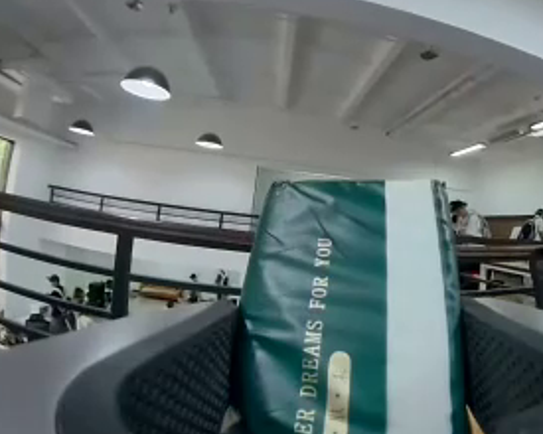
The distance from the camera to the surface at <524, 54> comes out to one hundred fourteen centimetres.
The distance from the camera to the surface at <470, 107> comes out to four hundred forty-five centimetres.
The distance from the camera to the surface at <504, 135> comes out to four hundred forty-one centimetres.
